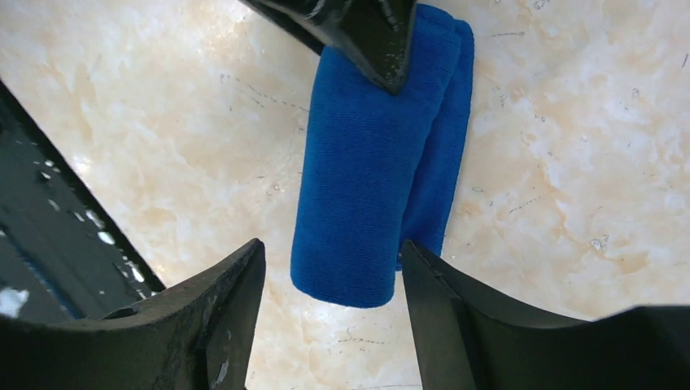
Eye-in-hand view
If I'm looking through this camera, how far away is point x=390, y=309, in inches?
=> 9.7 in.
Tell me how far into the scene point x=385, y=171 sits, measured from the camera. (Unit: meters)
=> 0.176 m.
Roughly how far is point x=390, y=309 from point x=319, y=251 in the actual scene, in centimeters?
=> 9.4 cm.
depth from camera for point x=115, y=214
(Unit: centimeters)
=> 24.8 cm.
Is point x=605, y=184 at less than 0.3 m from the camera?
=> Yes.
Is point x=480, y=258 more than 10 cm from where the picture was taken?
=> Yes.
